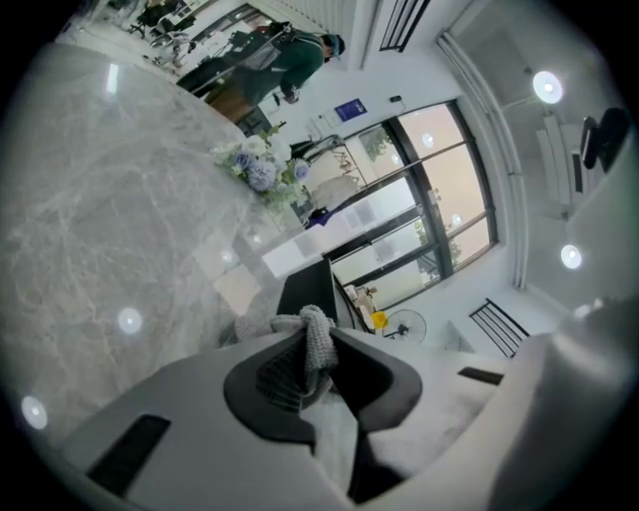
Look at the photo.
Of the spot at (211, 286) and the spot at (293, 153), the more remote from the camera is the spot at (293, 153).
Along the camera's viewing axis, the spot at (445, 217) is 2.46 m out.
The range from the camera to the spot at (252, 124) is 1.82 m.
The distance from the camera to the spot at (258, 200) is 0.29 m.
